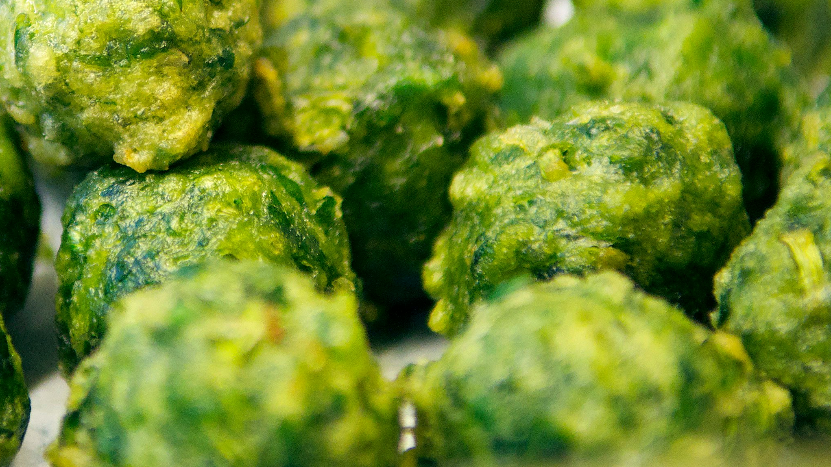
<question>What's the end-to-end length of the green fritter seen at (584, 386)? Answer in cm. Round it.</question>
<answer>Roughly 4 cm.</answer>
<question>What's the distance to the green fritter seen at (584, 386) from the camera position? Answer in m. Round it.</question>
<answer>Somewhere near 0.25 m.</answer>
